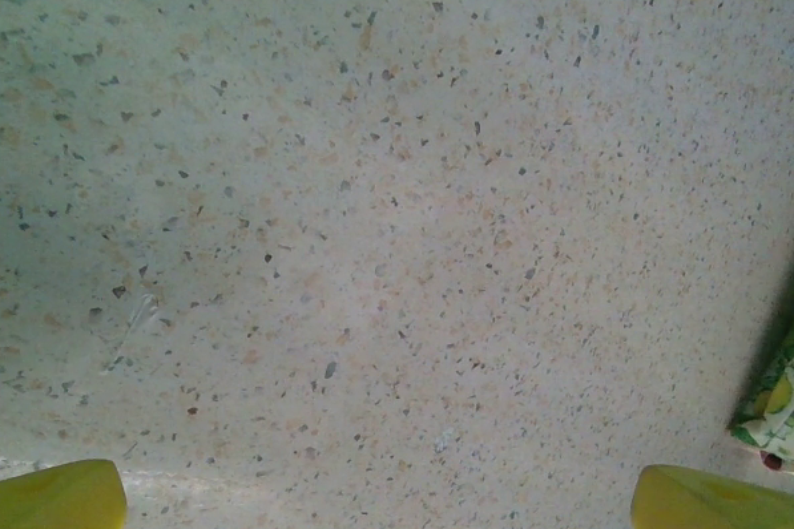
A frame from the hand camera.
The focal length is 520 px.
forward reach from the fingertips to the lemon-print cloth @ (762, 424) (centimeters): 19.2
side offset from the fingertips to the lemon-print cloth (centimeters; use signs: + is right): +24.7
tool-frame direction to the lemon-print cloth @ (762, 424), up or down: down
